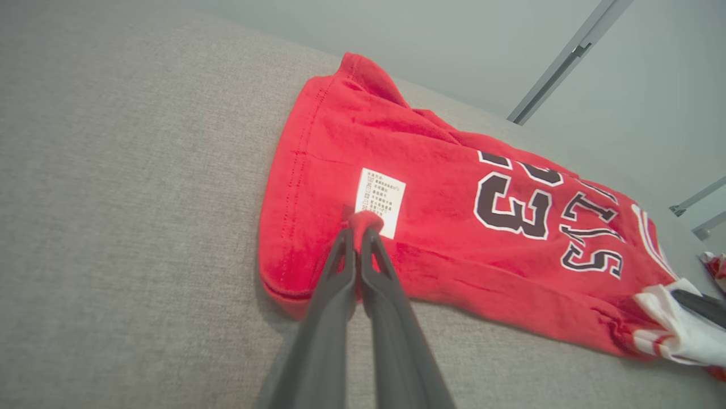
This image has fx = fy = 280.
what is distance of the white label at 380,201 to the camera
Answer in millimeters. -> 142 mm
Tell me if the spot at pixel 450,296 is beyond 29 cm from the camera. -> no
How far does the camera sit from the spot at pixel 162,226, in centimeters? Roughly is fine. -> 12 cm
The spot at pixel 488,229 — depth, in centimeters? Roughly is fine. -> 20 cm
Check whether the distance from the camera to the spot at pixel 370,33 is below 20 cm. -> no
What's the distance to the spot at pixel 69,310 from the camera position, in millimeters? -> 95 mm
